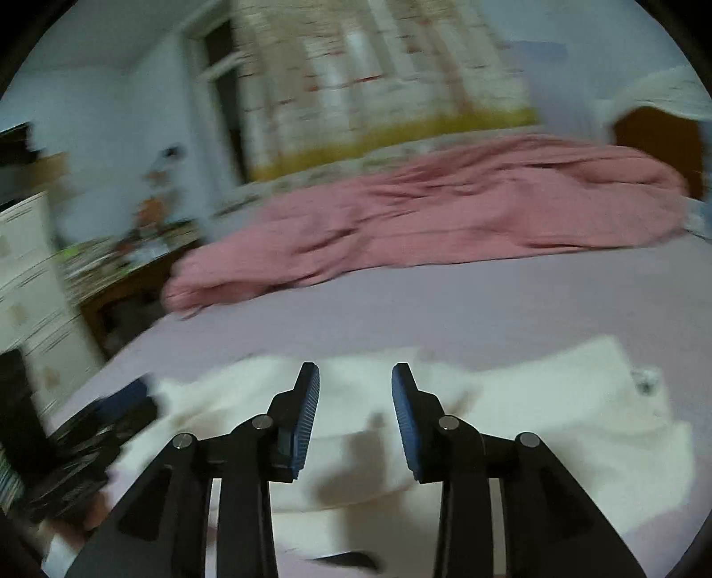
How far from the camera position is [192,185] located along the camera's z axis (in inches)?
55.46

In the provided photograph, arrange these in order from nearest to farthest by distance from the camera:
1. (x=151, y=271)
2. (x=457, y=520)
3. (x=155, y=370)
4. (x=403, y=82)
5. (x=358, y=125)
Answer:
(x=457, y=520) → (x=155, y=370) → (x=403, y=82) → (x=358, y=125) → (x=151, y=271)

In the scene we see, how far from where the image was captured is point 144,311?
1352 mm

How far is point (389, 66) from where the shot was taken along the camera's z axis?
0.831m

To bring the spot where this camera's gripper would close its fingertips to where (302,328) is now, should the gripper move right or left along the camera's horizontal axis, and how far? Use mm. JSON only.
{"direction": "left", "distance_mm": 90}

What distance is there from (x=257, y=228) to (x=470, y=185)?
22.64 inches

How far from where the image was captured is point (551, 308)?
30.5 centimetres

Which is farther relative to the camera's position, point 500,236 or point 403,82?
point 403,82

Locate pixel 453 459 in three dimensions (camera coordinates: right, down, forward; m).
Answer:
(0.027, 0.044, 0.062)

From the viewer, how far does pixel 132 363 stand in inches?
20.60

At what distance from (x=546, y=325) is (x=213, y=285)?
764 mm

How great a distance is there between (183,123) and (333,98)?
103.6cm

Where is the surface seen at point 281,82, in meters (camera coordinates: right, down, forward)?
(-0.331, -0.972, 0.907)

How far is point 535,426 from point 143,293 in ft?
6.255

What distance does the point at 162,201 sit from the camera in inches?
56.72

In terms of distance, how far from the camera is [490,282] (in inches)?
16.65

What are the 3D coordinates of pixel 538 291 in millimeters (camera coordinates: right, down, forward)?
(281, -12, 352)

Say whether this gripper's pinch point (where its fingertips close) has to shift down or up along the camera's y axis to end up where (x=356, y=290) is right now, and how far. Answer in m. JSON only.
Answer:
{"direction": "up", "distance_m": 0.054}

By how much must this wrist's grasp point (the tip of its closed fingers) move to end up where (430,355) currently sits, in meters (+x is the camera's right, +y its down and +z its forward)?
(0.087, 0.029, 0.175)

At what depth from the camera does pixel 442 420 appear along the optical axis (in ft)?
0.261

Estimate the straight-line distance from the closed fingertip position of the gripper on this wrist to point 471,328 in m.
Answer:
0.242

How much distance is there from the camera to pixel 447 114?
0.900 meters

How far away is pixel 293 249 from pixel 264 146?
79.6 cm

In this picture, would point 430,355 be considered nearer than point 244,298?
Yes

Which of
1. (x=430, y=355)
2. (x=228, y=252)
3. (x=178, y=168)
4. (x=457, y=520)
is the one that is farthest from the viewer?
(x=178, y=168)

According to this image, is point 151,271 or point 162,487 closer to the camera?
point 162,487

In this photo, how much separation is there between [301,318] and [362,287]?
141mm
